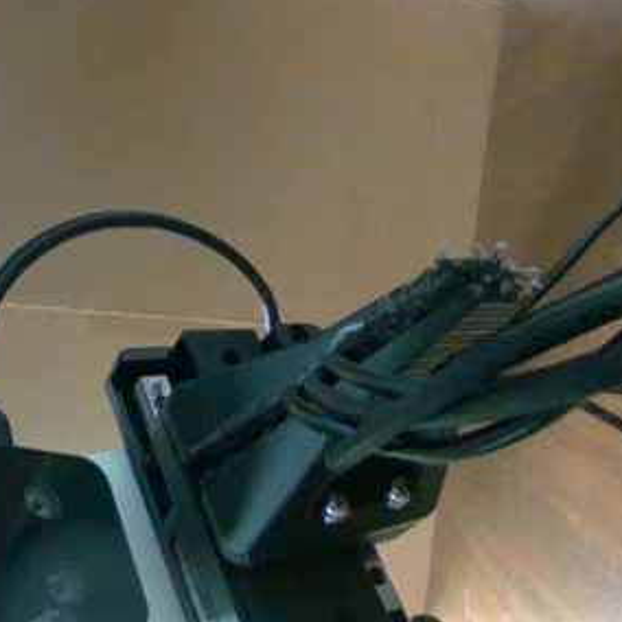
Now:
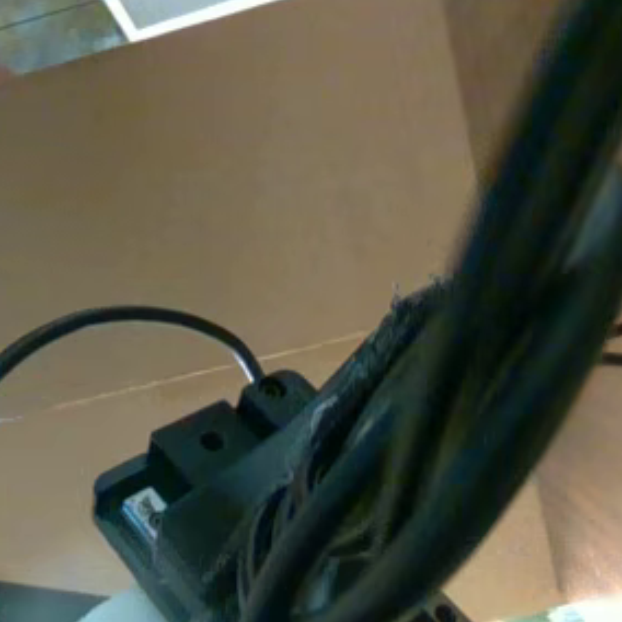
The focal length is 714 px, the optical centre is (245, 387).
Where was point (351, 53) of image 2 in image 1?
[401, 61]
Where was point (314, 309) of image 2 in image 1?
[287, 292]
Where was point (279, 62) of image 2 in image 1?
[331, 44]
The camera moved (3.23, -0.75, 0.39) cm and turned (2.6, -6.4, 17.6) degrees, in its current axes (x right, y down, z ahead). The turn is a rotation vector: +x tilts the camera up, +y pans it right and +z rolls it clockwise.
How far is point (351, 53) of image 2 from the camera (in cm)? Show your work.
Match in image 1: (401, 61)
Lens distortion: small
Without the rotation = (401, 61) rotated by (-2.6, 6.4, -17.6) degrees = (379, 48)
Disparity in x = 379 - 351 = 28 px
Pixels from centre = 379 - 245 = 134 px
Depth = (focal length × move right - pixels from centre × move ahead) / disparity = (714 × 3.23 - 134 × 0.39) / 28 = (2306.22 - 52.26) / 28 = 2253.96 / 28 = 80.5 cm
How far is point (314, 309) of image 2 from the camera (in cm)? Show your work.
Match in image 1: (287, 292)
Lens distortion: small
Without the rotation = (287, 292) rotated by (-2.6, 6.4, -17.6) degrees = (340, 303)
Disparity in x = 340 - 314 = 26 px
Pixels from centre = 340 - 245 = 95 px
Depth = (focal length × move right - pixels from centre × move ahead) / disparity = (714 × 3.23 - 95 × 0.39) / 26 = (2306.22 - 37.05) / 26 = 2269.17 / 26 = 87.3 cm
